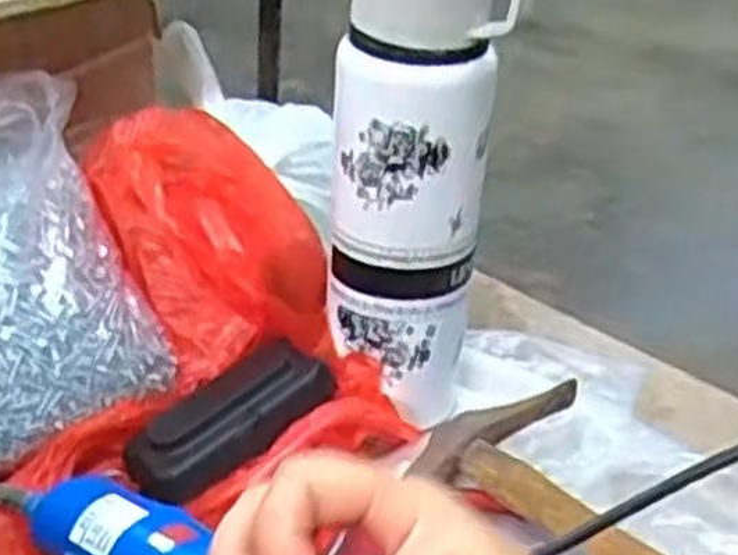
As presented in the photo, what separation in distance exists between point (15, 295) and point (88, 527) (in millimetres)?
117

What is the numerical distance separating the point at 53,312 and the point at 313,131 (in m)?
0.247

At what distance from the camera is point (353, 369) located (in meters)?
0.572

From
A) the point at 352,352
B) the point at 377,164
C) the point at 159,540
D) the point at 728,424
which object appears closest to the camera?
the point at 159,540

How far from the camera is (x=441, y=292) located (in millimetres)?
554

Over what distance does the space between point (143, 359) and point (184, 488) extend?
0.236ft

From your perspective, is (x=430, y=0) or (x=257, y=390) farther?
(x=257, y=390)

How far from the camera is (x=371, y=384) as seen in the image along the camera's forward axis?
0.571 meters

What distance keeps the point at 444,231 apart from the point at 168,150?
0.134 metres

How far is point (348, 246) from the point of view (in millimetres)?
545

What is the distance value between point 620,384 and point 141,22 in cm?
33.7

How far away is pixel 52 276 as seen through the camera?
1.734 ft

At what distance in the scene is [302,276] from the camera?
0.583 metres

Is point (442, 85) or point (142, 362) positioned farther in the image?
point (142, 362)

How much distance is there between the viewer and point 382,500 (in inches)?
12.11

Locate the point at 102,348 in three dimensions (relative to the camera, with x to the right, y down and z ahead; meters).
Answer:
(-0.130, 0.035, 0.535)

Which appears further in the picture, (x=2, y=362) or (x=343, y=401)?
(x=343, y=401)

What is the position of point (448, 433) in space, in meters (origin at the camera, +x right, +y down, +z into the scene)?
(0.040, 0.079, 0.560)

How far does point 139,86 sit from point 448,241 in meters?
0.218

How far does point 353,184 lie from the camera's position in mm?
524

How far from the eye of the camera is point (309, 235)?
60.3 cm

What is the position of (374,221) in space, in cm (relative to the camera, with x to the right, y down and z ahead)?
(0.2, -2.6, 53.0)

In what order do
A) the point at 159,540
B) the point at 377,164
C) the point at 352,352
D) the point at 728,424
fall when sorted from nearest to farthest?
1. the point at 159,540
2. the point at 377,164
3. the point at 352,352
4. the point at 728,424
